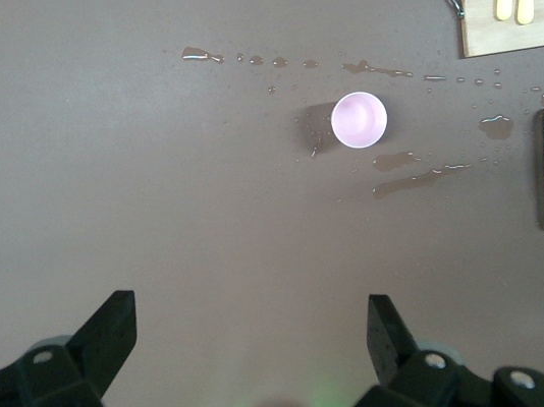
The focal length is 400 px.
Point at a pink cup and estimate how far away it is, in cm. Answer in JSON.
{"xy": [359, 119], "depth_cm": 61.7}
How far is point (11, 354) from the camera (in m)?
0.69
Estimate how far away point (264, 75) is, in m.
0.61
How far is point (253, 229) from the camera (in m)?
0.66
